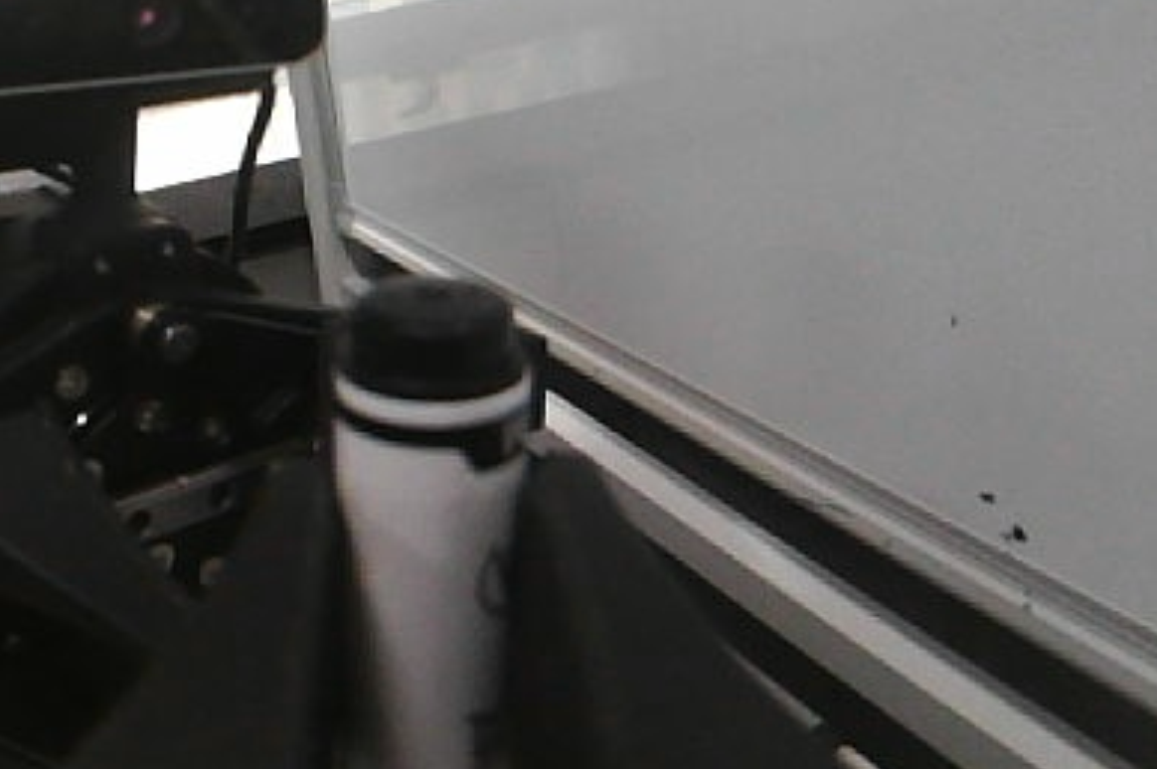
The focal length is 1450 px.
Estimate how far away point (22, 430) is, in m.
0.202
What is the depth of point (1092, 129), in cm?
32.3
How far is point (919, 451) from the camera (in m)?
0.401
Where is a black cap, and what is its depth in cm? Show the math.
Pixel: (421, 338)
Edge pixels: (335, 338), (517, 338)
Apparent size = 517 - 335 = 182 px
True size ~ 1.4 cm
Depth = focal length * true size / apparent size = 1450 * 1.4 / 182 = 11.2 cm
